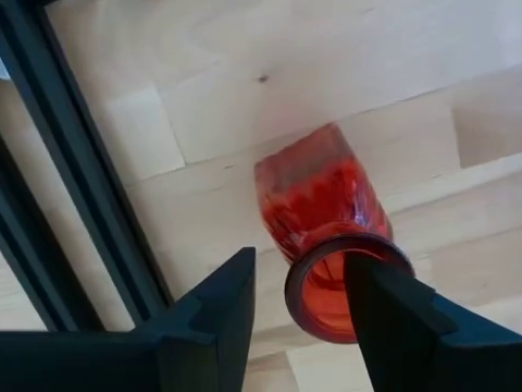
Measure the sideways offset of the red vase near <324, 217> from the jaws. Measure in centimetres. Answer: 1.0 centimetres to the right
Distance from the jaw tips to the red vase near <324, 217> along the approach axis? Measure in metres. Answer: Approximately 0.016 metres
